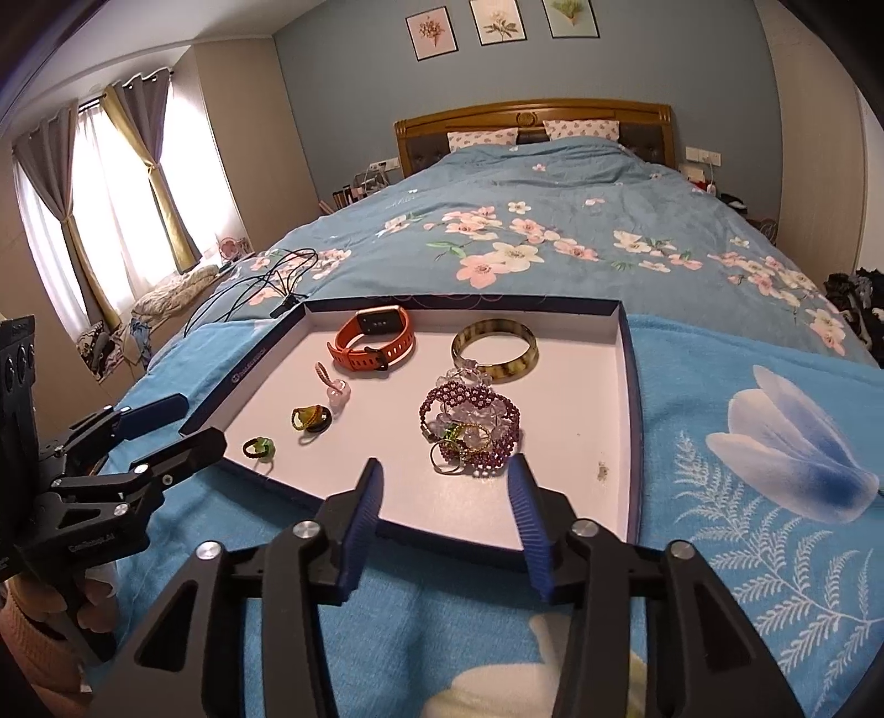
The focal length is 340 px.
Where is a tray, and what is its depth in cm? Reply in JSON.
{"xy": [578, 402], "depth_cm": 19.8}
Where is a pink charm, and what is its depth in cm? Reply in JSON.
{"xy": [338, 390], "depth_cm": 23.6}
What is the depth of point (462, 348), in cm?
25.8
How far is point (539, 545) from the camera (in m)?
0.075
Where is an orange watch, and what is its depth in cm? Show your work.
Position in the image: (382, 320)
Endpoints: (345, 368), (404, 309)
Size in the image = sqrt((404 - 345)**2 + (368 - 309)**2) = 83 px
Actual size ~ 7.0 cm
Distance from the camera = focal length * actual size / size in the image = 340 * 7.0 / 83 = 28.7 cm
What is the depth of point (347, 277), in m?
0.567
